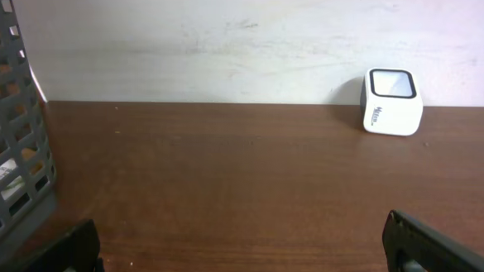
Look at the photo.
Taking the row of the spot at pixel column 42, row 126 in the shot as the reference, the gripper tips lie below it.
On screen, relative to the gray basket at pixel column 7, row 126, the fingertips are lower.
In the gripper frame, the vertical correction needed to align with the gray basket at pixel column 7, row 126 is 30 millimetres down.
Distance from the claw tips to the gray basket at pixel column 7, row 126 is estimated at 269 millimetres.
